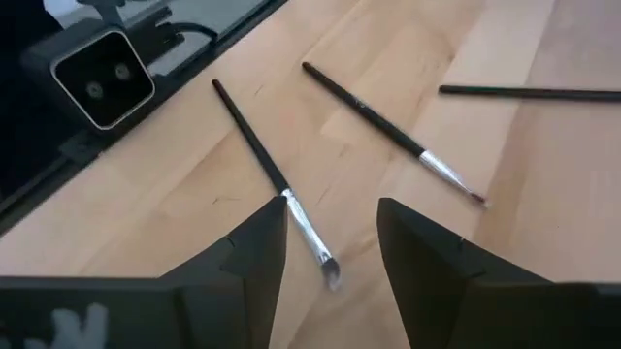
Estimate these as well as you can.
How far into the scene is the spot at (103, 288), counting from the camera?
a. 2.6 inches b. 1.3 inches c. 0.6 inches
b. 1.3 inches

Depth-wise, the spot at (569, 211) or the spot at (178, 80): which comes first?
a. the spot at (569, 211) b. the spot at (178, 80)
a. the spot at (569, 211)

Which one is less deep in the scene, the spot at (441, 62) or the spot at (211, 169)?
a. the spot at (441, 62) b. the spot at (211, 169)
b. the spot at (211, 169)

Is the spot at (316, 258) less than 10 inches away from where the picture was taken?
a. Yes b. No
a. Yes

